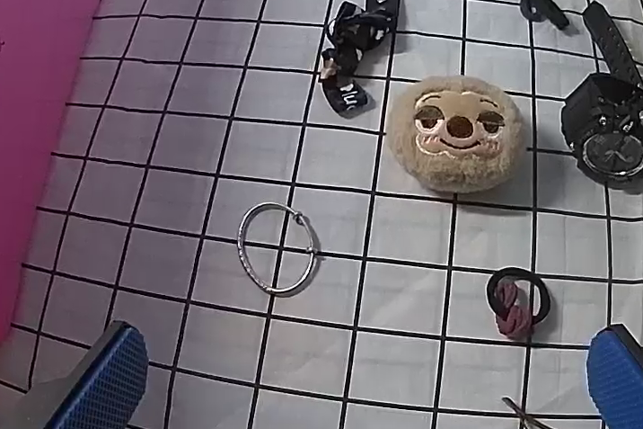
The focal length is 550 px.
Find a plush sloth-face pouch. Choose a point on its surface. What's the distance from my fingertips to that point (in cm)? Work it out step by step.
Where the fingertips would meet: pixel (367, 315), depth ≈ 13.1 cm
Plush sloth-face pouch: pixel (455, 133), depth ≈ 28.9 cm
Forward = object depth − fingertip depth = 28.9 − 13.1 = 15.8 cm
Right of the fingertips ≈ 4.6 cm
Down from the fingertips ≈ -5.5 cm
Total distance = √(forward² + right² + down²) = √(15.8² + 4.6² + (-5.5)²) = 17.4 cm
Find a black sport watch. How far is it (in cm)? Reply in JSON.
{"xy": [615, 129], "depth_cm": 27.9}
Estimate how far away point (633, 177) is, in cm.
30.0
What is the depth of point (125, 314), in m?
0.29
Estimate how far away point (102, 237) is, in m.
0.30
